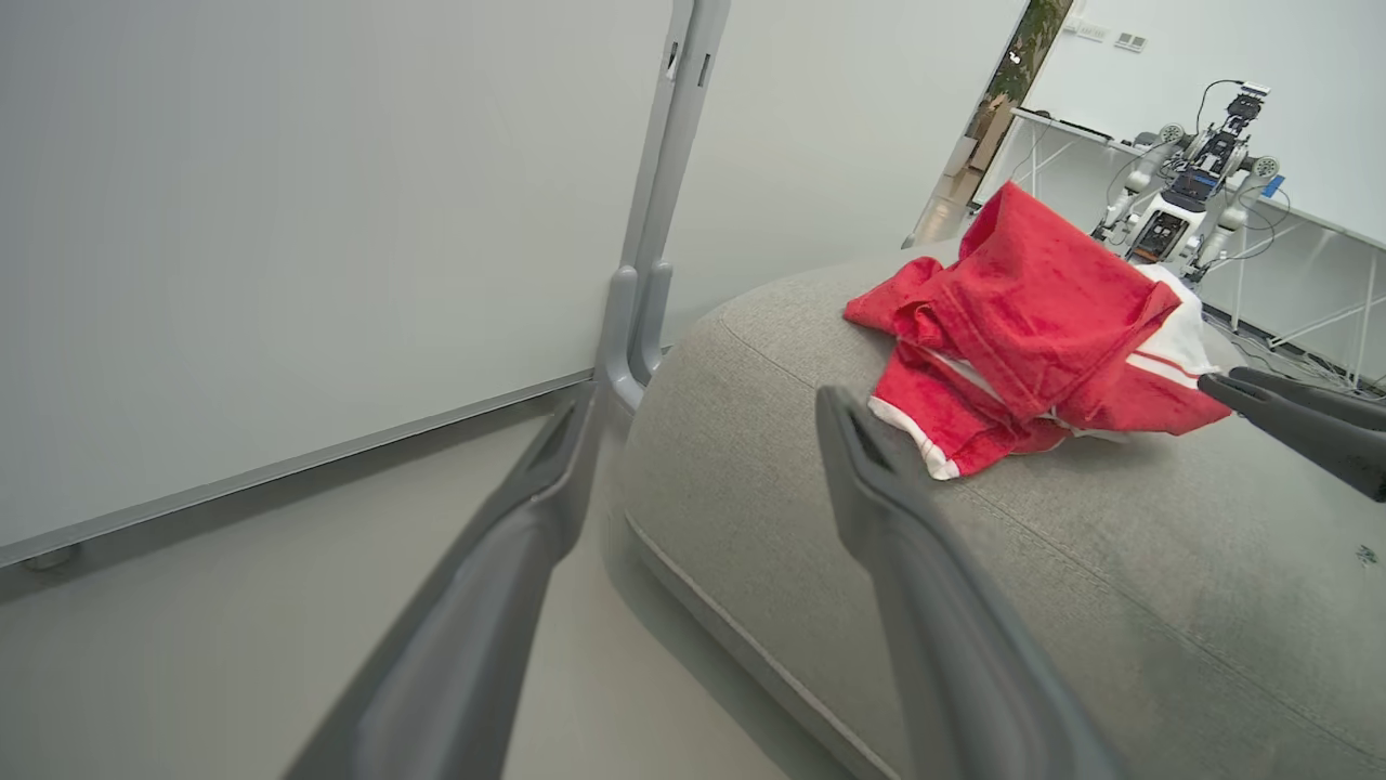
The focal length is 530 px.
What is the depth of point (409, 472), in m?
0.61
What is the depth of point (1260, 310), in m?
2.71
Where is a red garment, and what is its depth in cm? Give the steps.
Location: (1022, 323)
Endpoints: (875, 396), (1159, 282)
Span in the image = √((1159 − 875)² + (396 − 282)²) = 306 px
True span ≈ 18.4 cm
Distance = focal length × true span / span in the image = 530 × 18.4 / 306 = 31.9 cm
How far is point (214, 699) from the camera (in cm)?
38.0
